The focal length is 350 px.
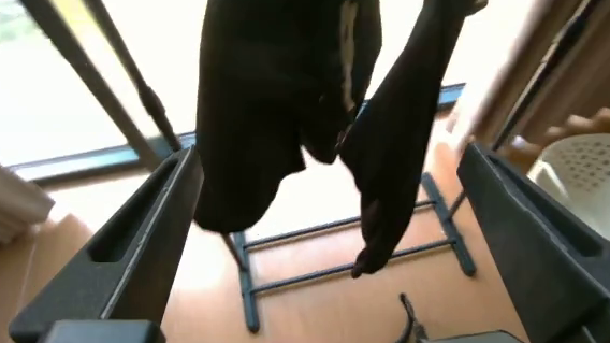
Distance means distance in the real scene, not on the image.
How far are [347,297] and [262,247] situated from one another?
0.35m

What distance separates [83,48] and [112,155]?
62.5 centimetres

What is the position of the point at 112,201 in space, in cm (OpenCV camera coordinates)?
(-76.6, 11.9, 138.2)

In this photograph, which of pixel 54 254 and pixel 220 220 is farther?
pixel 54 254

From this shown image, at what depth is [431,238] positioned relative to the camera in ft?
4.11

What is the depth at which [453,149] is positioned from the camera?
144.0cm

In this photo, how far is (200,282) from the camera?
1.22 meters

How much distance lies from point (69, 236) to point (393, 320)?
1.22 metres

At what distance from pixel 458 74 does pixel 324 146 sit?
116.7cm

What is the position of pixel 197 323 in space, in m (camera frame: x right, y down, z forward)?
(-0.354, 0.498, 1.141)

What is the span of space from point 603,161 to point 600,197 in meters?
0.14

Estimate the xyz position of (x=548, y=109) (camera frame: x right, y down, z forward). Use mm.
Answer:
(872, -223, 1230)

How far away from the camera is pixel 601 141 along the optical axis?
3.557ft

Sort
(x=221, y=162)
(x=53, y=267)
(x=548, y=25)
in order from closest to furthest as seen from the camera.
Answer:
(x=221, y=162), (x=548, y=25), (x=53, y=267)

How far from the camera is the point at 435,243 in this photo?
1223mm

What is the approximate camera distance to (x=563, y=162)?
1.16m

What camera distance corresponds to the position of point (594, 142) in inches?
43.07

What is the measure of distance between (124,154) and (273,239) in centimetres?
67.5

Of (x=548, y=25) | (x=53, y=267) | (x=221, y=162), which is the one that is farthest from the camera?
(x=53, y=267)

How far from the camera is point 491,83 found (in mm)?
1131

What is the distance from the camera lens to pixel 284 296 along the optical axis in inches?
46.14

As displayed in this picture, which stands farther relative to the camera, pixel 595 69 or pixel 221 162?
pixel 595 69
